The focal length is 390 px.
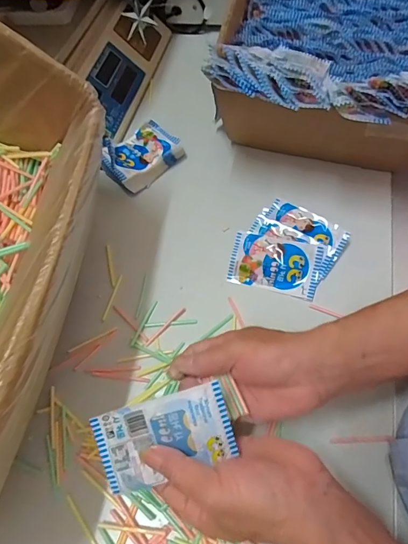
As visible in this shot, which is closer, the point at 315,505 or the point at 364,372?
the point at 315,505

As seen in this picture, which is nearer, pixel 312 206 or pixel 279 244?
pixel 279 244

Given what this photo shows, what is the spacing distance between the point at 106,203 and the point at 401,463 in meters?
0.442

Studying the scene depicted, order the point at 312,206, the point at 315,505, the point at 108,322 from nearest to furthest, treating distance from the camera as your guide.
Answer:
the point at 315,505
the point at 108,322
the point at 312,206

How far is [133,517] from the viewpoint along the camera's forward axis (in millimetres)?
365

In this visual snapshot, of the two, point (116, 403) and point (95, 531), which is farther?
point (116, 403)

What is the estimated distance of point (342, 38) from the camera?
1.594ft

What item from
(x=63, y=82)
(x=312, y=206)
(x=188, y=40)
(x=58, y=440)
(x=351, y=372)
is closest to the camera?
(x=351, y=372)

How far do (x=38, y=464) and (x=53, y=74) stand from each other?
376 millimetres

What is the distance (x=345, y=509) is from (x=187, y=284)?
0.927ft

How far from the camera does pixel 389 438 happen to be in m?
0.381

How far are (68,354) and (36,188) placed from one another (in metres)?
0.188

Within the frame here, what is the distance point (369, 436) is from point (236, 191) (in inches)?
13.07

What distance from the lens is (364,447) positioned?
1.256 ft

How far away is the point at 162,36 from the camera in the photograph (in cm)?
70.4

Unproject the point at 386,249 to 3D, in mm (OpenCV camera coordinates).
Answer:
(237, -30, 502)

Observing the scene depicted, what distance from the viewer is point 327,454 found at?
385mm

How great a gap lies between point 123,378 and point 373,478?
10.53 inches

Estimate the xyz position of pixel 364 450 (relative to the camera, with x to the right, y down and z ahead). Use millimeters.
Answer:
(157, 175, 381)

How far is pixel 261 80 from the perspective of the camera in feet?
1.313

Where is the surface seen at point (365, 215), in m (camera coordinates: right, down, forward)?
(0.215, -0.075, 0.514)

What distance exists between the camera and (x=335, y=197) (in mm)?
530

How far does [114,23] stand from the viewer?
0.618m
